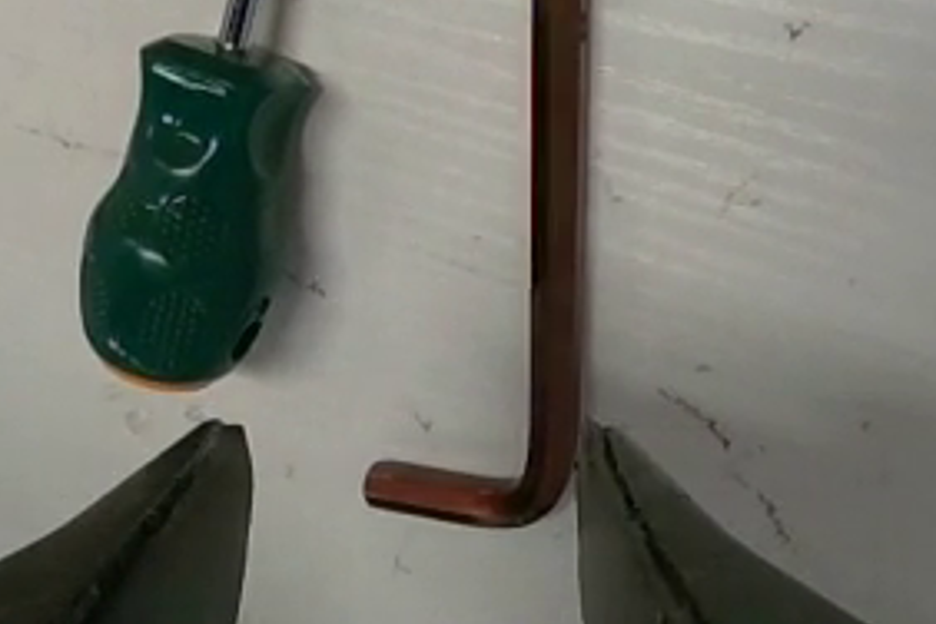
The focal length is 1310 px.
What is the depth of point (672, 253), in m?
0.215
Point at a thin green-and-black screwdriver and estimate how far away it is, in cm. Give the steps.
Location: (187, 237)
Endpoints: (143, 79), (299, 126)
Span in the image = √((299 − 143)² + (126 − 79)²) = 163 px
Actual span ≈ 2.7 cm
Depth = focal length × actual span / span in the image = 1310 × 2.7 / 163 = 21.7 cm
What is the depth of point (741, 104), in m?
0.202
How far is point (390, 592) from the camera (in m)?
0.261
